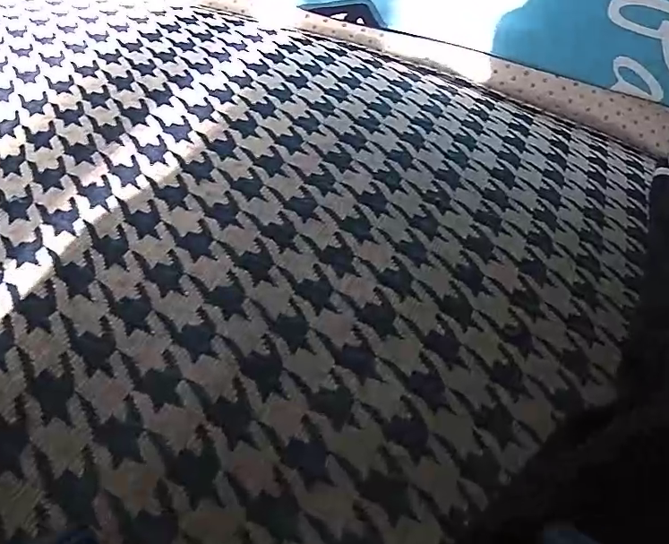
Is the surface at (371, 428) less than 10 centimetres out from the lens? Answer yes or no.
no
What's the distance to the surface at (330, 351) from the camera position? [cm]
21.3
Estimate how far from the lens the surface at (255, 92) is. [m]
0.343
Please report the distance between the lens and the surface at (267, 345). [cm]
20.8
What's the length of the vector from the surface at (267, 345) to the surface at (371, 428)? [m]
0.043
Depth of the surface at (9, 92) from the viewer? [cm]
30.6
